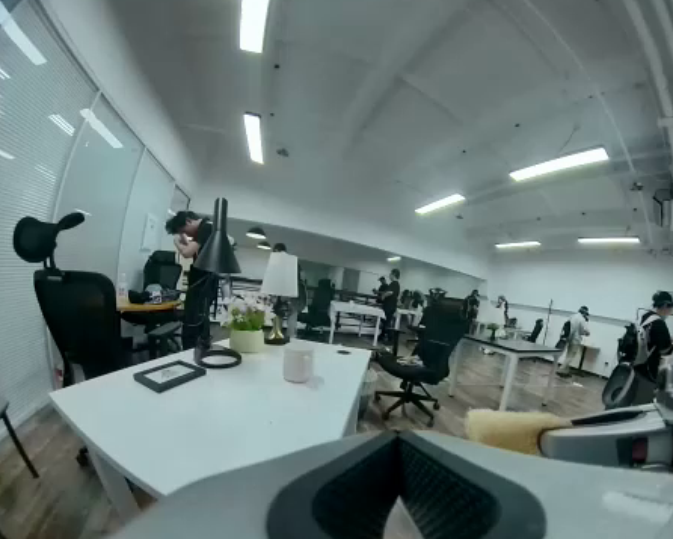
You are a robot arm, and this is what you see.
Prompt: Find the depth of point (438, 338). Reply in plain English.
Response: Roughly 1.9m.

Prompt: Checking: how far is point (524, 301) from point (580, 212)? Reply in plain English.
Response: Looks like 2.8m.

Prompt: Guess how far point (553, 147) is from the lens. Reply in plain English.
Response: 2.3m.

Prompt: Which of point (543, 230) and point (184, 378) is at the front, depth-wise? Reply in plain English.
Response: Point (184, 378) is closer to the camera.

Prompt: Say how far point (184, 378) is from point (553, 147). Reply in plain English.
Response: It's about 4.3m.

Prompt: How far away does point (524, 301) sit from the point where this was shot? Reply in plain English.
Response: Around 4.7m.

